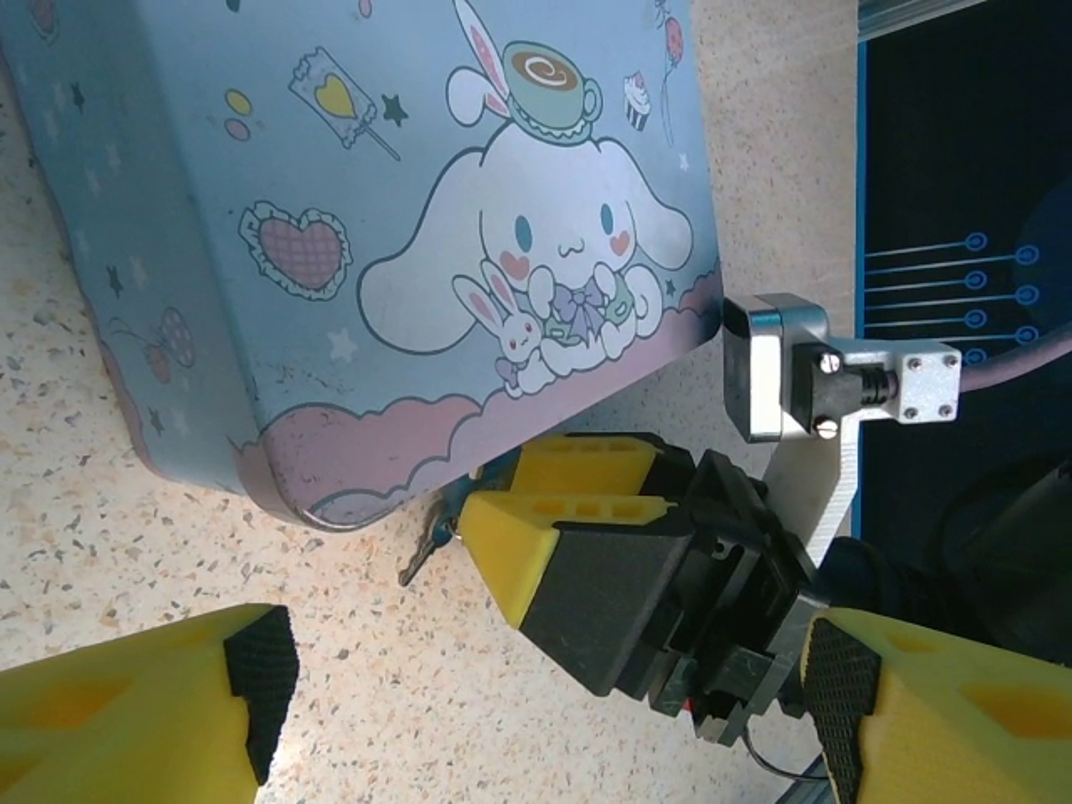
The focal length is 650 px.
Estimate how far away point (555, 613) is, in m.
0.187
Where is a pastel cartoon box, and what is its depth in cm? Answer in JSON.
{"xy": [381, 238], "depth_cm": 12.1}
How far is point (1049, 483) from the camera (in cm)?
18.2
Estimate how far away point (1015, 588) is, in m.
0.180
